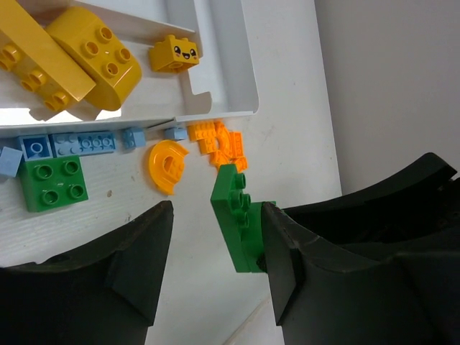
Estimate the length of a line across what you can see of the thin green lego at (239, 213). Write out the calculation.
Physical size ≈ 6.7 cm
Edge pixels: (222, 165), (261, 271)
Size in the image = √((261 - 222)² + (271 - 165)²) = 113 px
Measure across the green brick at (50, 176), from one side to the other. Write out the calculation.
Physical size ≈ 3.1 cm
Edge pixels: (47, 159), (58, 207)
Size in the image = √((58 - 47)² + (207 - 159)²) = 49 px
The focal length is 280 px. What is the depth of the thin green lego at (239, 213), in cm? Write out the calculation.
Distance = focal length × physical size / size in the image = 280 × 6.7 / 113 = 16.6 cm
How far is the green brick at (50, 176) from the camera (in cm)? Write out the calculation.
Distance = focal length × physical size / size in the image = 280 × 3.1 / 49 = 17.7 cm
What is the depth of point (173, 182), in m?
0.265
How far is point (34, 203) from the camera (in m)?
0.168
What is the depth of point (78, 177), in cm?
18.7
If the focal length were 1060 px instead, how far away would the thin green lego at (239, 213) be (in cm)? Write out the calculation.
Distance = focal length × physical size / size in the image = 1060 × 6.7 / 113 = 62.8 cm
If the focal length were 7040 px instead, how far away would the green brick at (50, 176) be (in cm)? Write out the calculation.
Distance = focal length × physical size / size in the image = 7040 × 3.1 / 49 = 445.4 cm
